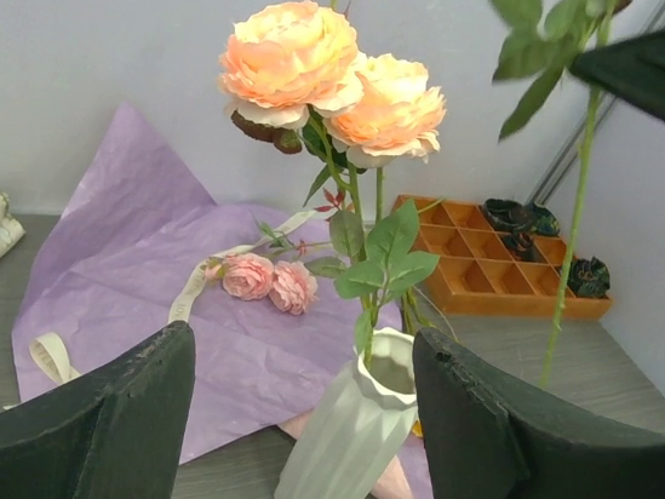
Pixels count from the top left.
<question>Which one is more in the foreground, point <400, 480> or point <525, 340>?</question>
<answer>Point <400, 480> is nearer.</answer>
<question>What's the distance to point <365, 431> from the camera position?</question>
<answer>Depth: 40.1cm.</answer>
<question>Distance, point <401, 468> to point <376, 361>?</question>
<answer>It's about 20.6cm.</answer>
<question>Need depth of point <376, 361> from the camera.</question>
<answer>Depth: 43.3cm.</answer>
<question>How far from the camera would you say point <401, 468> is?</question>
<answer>It's 57.0cm away.</answer>
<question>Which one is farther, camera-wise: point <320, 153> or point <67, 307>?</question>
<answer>Point <67, 307> sits farther back.</answer>
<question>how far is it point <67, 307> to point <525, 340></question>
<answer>I get 68.3cm.</answer>
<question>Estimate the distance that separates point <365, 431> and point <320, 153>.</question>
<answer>About 22.1cm, straight-line.</answer>
